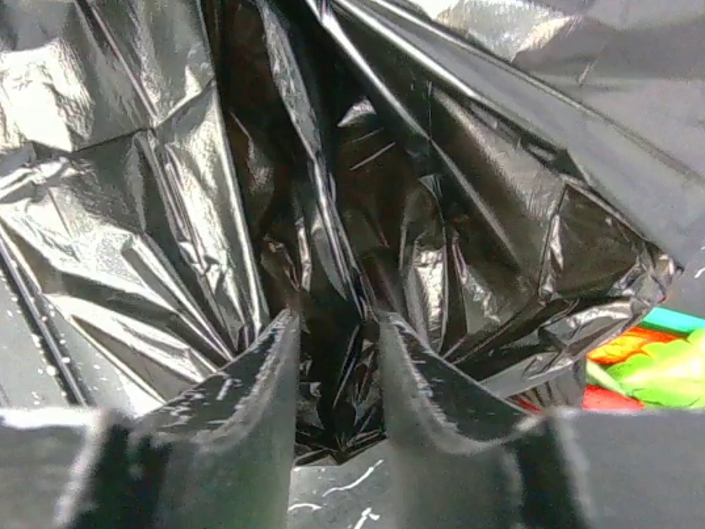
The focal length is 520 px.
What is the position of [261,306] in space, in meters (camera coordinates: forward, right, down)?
(0.138, -0.024, 0.011)

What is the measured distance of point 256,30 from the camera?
0.465ft

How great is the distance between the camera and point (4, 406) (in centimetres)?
39.5

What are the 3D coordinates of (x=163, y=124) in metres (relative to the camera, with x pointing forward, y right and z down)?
(0.149, -0.055, -0.041)

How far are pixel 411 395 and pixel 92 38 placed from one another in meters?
0.138

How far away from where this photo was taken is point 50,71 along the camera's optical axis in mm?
147

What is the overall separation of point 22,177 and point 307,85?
0.084 m

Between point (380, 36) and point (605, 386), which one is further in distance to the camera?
point (605, 386)

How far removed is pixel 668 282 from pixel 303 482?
1.087ft

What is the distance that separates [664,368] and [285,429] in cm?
34.5

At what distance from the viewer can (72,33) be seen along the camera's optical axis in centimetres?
14.9

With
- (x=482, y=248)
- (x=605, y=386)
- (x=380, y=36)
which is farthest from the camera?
(x=605, y=386)

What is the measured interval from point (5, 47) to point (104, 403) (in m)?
0.327

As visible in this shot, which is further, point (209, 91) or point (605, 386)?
point (605, 386)

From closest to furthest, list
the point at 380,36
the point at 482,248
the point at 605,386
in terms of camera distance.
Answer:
the point at 380,36
the point at 482,248
the point at 605,386

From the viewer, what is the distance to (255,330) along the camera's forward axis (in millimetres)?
138

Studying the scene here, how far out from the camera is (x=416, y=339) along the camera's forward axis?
11.8 centimetres

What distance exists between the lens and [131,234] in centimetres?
14.3

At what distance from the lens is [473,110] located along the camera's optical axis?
14.5 cm

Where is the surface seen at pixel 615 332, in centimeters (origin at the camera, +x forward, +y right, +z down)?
(14.9, 7.6, 2.0)

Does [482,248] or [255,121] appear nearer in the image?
[255,121]

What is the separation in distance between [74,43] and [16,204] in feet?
0.165

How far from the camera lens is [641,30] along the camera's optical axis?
5.96 inches
